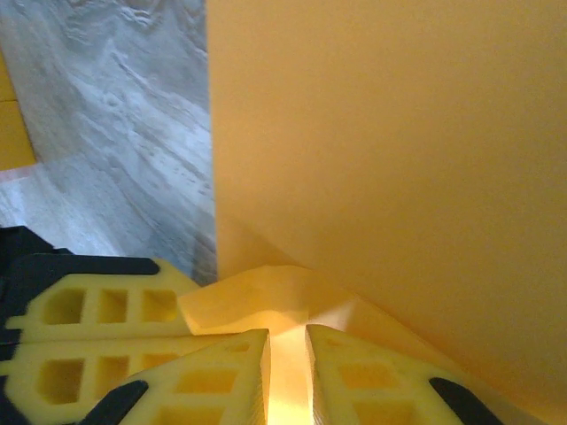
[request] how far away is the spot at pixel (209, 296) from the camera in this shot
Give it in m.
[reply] approximately 0.094m
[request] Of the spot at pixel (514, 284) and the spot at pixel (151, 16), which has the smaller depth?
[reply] the spot at pixel (514, 284)
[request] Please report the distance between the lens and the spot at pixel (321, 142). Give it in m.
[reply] approximately 0.075m
